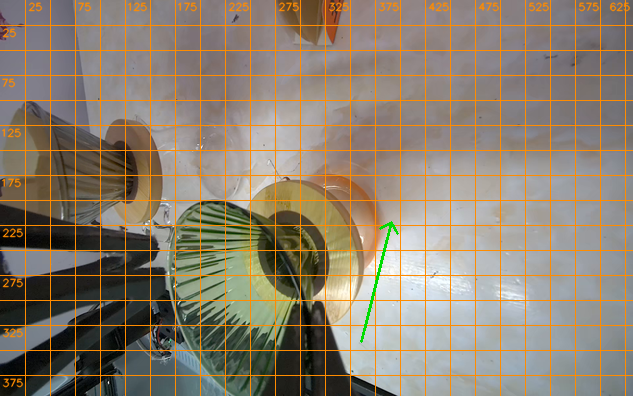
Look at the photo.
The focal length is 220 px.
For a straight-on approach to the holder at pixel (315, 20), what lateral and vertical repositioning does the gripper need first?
1.0 centimeters right and 12.4 centimeters up, roughly.
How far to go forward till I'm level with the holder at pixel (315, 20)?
18.6 centimeters more.
